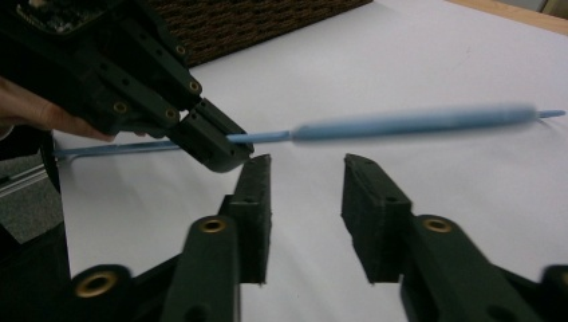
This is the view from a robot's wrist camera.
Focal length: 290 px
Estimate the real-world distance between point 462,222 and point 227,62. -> 10.9 inches.
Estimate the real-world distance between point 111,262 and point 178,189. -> 2.4 inches.
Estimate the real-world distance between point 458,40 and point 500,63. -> 2.2 inches.
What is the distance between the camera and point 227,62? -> 13.1 inches.
